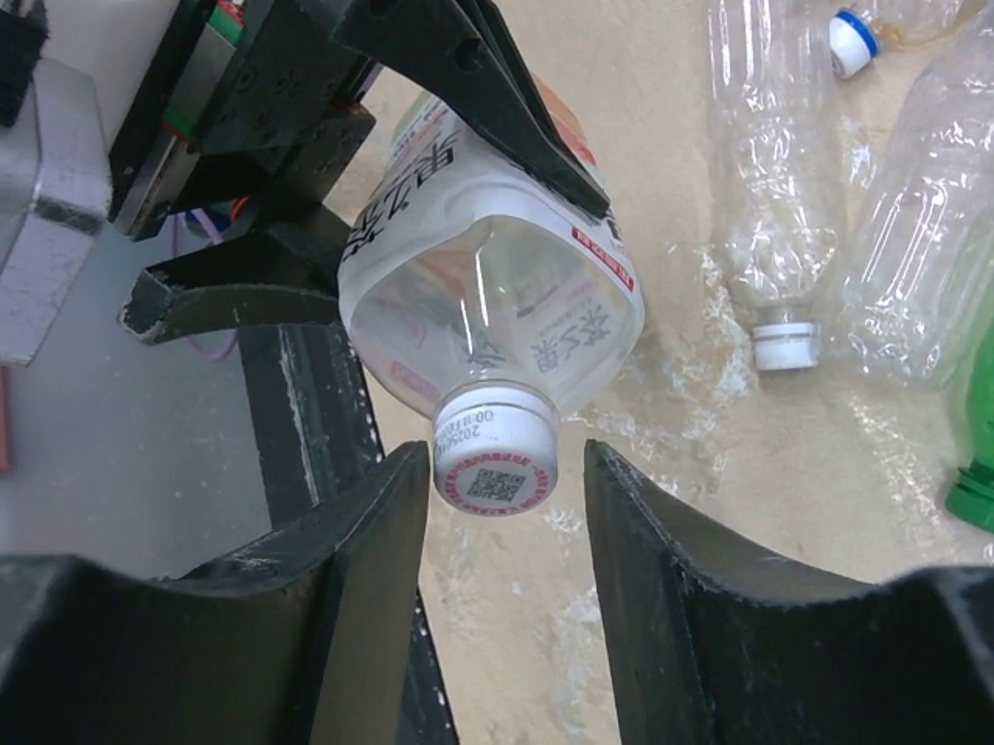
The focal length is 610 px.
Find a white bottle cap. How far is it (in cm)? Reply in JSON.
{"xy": [854, 45], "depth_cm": 30.8}
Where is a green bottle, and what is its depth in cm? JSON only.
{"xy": [971, 497], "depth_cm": 26.6}
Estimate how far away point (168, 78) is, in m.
0.126
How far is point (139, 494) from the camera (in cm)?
54.2
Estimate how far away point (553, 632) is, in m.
0.365
